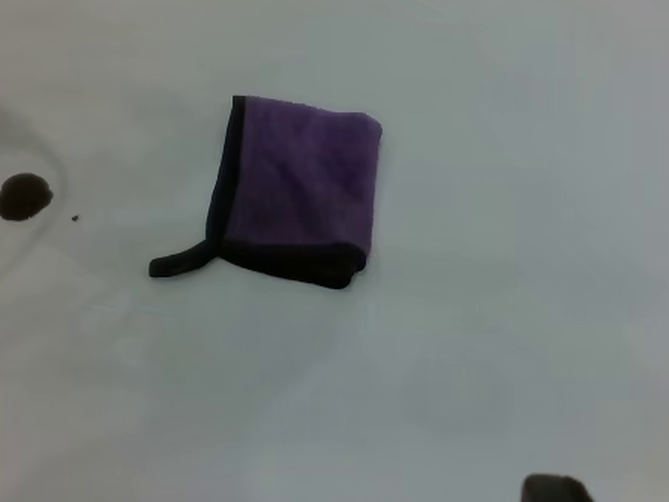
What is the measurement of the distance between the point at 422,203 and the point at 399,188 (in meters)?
0.02

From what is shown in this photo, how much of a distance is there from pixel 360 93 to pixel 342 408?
0.748ft

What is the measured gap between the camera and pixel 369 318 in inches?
21.05

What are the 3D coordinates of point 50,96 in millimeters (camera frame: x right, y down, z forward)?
(-192, -105, 630)

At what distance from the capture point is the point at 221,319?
0.54 metres

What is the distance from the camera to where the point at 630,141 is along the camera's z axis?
592mm

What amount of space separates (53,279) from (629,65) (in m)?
0.40

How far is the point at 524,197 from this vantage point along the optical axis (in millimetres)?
575

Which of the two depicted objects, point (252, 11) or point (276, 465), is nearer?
point (276, 465)

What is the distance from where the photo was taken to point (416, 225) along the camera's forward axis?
1.862 ft

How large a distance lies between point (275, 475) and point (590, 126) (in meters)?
0.31

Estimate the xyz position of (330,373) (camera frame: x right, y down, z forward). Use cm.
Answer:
(-0.2, 7.0, 51.6)

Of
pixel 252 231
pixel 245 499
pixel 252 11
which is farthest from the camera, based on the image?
pixel 252 11

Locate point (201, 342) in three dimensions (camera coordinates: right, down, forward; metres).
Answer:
(-0.077, 0.053, 0.529)

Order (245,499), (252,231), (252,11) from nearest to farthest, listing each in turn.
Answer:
1. (245,499)
2. (252,231)
3. (252,11)

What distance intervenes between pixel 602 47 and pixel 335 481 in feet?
1.16

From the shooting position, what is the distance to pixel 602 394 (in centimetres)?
50.6

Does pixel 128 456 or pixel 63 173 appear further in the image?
pixel 63 173

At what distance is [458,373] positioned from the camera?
51.4 centimetres

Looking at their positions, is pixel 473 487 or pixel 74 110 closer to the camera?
pixel 473 487

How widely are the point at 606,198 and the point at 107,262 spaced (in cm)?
31.1

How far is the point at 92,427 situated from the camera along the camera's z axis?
0.50 m

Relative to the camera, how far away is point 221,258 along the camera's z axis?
562 mm
